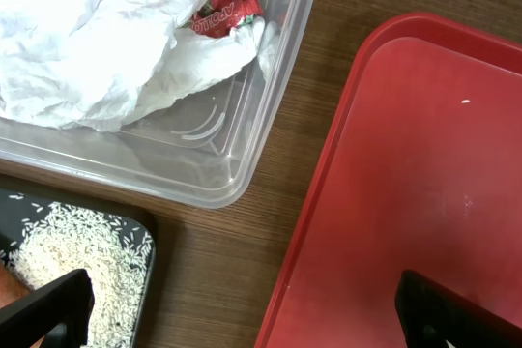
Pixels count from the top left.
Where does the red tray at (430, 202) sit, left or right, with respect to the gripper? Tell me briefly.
For alignment with the red tray at (430, 202), the direction of travel is right.
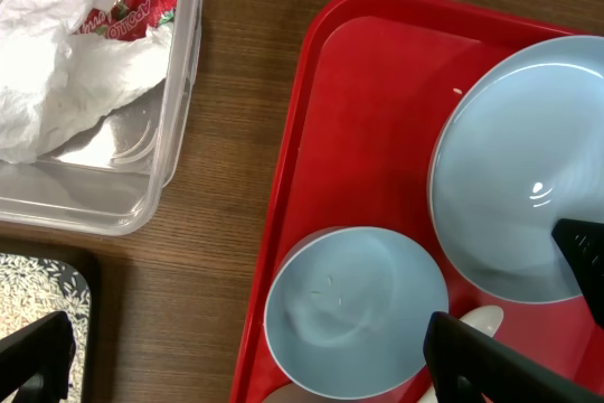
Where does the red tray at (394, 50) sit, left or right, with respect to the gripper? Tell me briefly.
For alignment with the red tray at (394, 50), the direction of travel is right.
